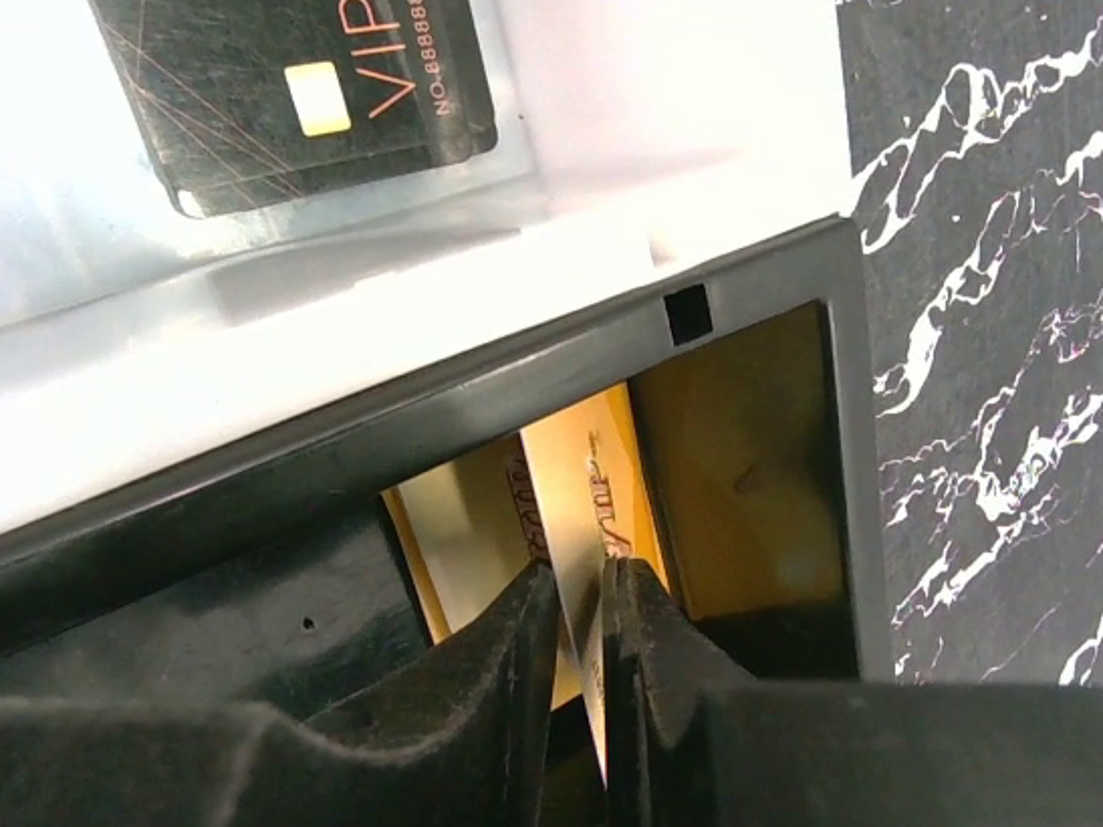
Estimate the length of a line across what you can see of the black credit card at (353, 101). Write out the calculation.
Real size: about 6.1 cm
Edges: (134, 101), (491, 101)
Size in the image = 491 - 134 = 357 px
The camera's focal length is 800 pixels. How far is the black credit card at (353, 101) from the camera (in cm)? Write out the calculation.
Depth = focal length * real size / size in the image = 800 * 6.1 / 357 = 13.7 cm
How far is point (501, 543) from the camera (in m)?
0.168
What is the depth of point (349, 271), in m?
0.095
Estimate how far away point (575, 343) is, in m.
0.096
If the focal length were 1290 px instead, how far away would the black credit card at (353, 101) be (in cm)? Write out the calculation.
Depth = focal length * real size / size in the image = 1290 * 6.1 / 357 = 22.0 cm
